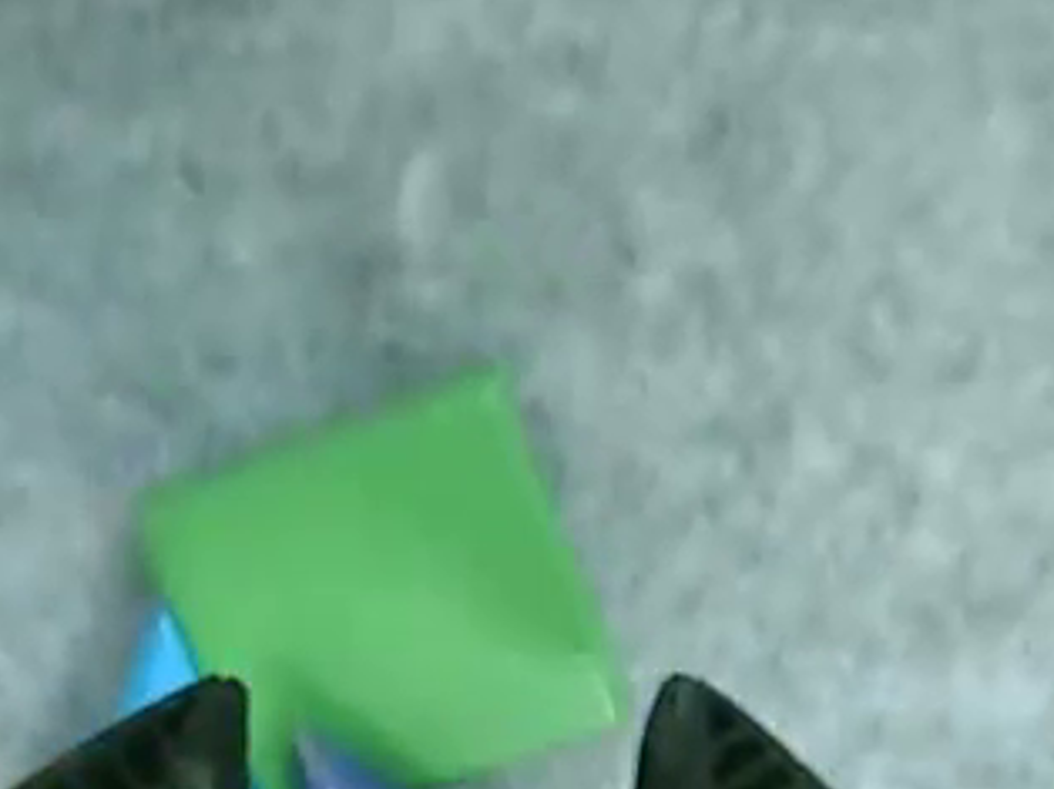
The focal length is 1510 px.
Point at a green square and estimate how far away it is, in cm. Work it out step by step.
Location: (377, 572)
Edges: (209, 668), (564, 543)
Size in pixels = √((564 − 209)² + (668 − 543)²) = 376 px
True size ≈ 3.3 cm
Depth = focal length × true size ÷ size in pixels = 1510 × 3.3 ÷ 376 = 13.3 cm
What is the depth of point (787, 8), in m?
0.128
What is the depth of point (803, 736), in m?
0.145
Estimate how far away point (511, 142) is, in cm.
13.1
